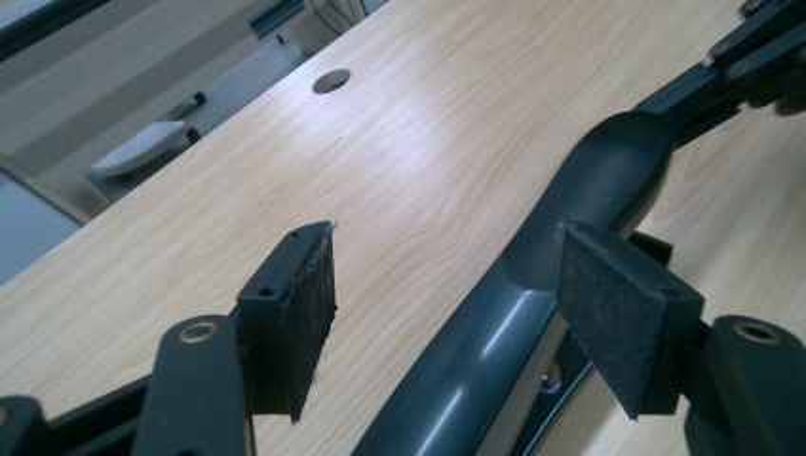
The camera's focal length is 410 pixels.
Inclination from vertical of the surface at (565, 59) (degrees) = 90 degrees
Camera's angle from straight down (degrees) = 43 degrees
